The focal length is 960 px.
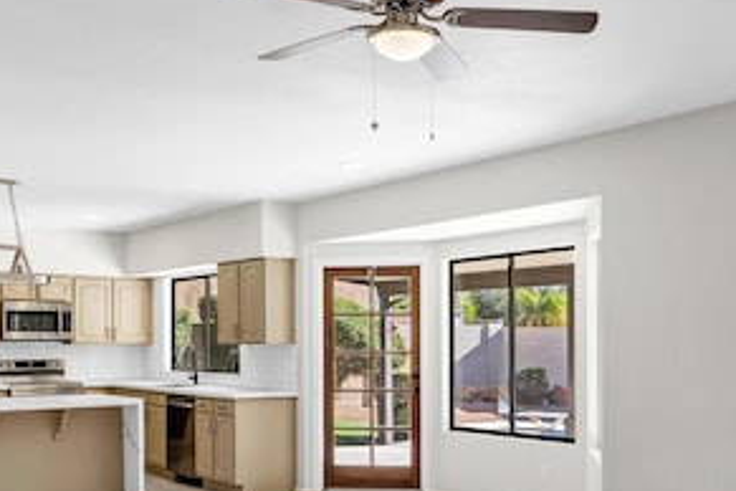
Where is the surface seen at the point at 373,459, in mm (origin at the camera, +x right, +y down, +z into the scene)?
(45, 1883, 8272)

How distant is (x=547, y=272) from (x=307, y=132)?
244 centimetres

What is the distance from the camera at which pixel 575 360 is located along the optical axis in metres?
6.97

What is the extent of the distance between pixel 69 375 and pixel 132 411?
356 centimetres

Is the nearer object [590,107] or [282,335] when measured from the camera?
[590,107]

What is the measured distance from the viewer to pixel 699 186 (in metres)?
5.10

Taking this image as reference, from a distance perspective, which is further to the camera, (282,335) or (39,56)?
(282,335)

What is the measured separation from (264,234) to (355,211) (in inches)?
36.9

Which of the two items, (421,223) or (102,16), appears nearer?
(102,16)

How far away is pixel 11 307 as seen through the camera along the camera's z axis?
9772mm

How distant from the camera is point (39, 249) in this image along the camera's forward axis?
1024cm

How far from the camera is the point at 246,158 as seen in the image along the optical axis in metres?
6.50

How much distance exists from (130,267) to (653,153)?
6830 mm

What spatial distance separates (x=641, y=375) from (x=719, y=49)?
1.94 metres

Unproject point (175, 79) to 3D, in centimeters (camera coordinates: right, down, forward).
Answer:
(-91, -77, 466)

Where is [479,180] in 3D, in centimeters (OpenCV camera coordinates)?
(76, -42, 660)

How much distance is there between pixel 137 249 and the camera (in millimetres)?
10561

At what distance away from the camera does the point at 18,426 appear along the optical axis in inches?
272

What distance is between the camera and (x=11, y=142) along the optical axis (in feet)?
19.8

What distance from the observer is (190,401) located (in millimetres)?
8809

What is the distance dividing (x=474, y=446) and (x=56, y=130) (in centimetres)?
404

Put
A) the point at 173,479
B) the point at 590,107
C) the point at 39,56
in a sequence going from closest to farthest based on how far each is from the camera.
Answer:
the point at 39,56
the point at 590,107
the point at 173,479

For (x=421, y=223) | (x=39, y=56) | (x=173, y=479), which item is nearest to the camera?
(x=39, y=56)
